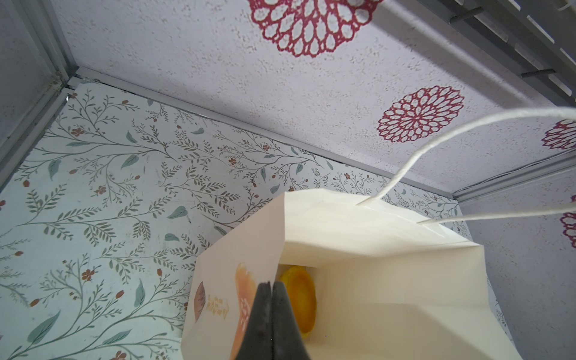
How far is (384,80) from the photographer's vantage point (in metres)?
0.411

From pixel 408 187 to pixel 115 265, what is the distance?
2.465 ft

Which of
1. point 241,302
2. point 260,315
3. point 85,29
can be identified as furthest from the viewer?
point 85,29

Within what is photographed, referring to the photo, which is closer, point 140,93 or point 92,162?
point 92,162

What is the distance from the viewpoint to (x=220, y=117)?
0.467 metres

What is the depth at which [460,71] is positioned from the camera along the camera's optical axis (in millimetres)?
386

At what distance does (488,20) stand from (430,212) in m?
0.559

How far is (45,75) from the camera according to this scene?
0.372m

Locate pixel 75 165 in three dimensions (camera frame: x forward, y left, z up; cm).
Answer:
(31.4, 30.6, 2.0)

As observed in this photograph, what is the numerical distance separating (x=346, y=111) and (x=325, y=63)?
13.5 cm

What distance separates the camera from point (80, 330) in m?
0.245

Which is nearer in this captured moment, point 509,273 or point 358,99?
point 358,99

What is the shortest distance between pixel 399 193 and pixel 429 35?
0.401m

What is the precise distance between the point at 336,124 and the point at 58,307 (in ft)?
1.898

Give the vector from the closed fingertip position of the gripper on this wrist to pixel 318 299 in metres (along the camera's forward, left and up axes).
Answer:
(0.216, -0.073, -0.123)

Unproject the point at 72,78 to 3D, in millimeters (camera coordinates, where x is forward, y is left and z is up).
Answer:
(385, 380, 180)

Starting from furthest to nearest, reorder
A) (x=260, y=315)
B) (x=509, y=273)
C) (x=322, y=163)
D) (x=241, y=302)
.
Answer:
1. (x=509, y=273)
2. (x=322, y=163)
3. (x=241, y=302)
4. (x=260, y=315)

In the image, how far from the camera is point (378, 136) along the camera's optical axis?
54.6 centimetres

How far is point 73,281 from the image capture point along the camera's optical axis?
0.854ft

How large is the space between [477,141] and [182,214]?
754 millimetres

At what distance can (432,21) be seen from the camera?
318mm

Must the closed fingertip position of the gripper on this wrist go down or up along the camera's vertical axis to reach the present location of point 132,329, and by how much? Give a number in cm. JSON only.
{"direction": "down", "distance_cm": 13.5}

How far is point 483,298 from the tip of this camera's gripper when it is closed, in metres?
0.199

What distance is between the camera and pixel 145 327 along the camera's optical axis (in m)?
0.270

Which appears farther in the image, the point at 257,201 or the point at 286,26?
the point at 257,201

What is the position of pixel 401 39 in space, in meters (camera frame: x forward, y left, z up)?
(0.343, -0.223, 0.223)

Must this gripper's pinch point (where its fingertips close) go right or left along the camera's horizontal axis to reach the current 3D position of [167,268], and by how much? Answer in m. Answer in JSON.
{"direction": "left", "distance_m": 0.157}
